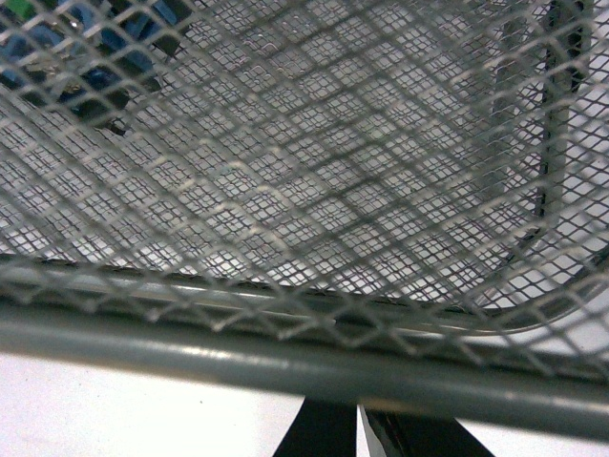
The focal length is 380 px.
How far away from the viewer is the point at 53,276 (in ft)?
0.275

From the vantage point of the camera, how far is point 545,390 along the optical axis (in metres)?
0.067

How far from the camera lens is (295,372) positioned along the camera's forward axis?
6.9 cm

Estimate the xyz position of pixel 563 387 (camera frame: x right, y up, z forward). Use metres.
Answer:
(0.047, -0.029, 0.068)

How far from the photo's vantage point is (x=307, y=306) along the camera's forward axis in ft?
0.266

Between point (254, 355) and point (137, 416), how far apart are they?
15.2 centimetres

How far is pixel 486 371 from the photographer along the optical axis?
2.74 inches

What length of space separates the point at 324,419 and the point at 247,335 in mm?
21

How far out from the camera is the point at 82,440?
0.608ft

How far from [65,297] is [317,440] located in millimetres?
57

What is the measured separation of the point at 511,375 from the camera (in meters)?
0.069

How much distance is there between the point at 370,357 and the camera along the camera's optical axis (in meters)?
0.070

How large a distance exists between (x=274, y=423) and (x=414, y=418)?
0.136m

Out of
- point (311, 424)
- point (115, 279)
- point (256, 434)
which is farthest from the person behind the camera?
point (256, 434)

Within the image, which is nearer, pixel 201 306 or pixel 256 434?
pixel 201 306

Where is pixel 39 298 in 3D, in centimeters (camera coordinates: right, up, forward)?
(-5.4, -1.4, 7.7)

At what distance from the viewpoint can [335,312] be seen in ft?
0.246

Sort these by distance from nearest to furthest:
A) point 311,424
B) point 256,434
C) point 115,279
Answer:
point 311,424 < point 115,279 < point 256,434

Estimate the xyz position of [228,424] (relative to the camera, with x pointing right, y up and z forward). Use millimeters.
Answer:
(-37, -95, 182)

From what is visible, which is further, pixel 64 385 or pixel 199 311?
pixel 64 385

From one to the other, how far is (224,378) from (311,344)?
17 millimetres

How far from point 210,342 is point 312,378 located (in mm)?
20

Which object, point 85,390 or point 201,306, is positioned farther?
point 85,390
